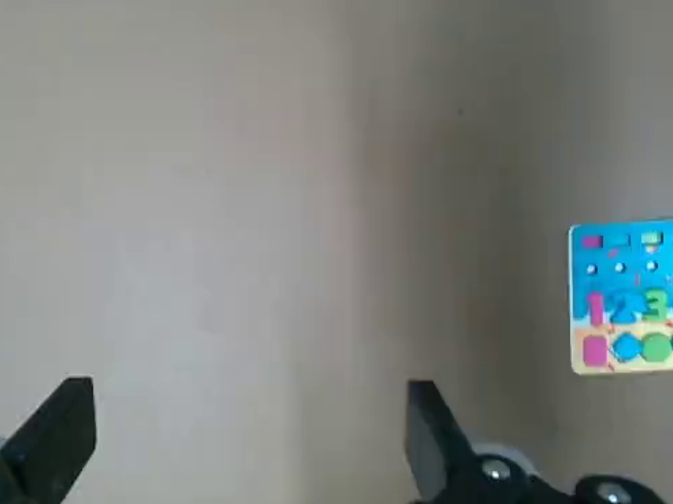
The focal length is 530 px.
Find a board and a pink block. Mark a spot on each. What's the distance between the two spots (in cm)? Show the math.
Board: pixel (643, 277), depth ≈ 61.7 cm
Pink block: pixel (595, 352), depth ≈ 62.4 cm
Difference across the image ≈ 10.4 cm
Depth difference = 62.4 - 61.7 = 0.7 cm
Total distance = sqrt(difference across the image^2 + depth difference^2) = sqrt(10.4^2 + 0.7^2) = 10.4 cm
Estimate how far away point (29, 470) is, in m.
0.108
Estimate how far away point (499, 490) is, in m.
0.089
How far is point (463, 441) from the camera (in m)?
0.107
